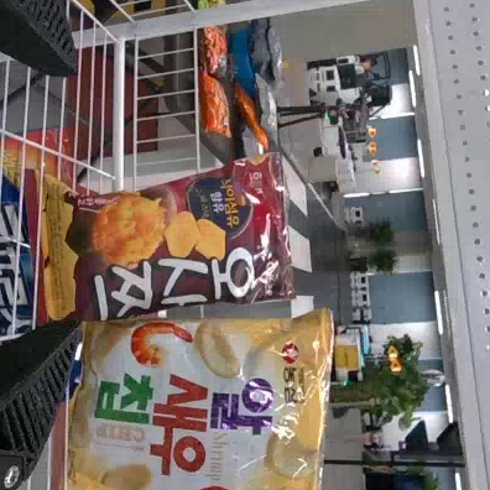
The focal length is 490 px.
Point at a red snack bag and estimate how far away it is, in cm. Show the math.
Pixel: (202, 239)
Edge pixels: (74, 251), (285, 225)
Size in the image = √((285 - 74)² + (251 - 225)²) = 213 px
Actual size ≈ 20.8 cm
Depth = focal length · actual size / size in the image = 490 · 20.8 / 213 = 47.8 cm
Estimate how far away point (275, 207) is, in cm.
51.0
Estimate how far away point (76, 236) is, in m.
0.42
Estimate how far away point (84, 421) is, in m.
0.43
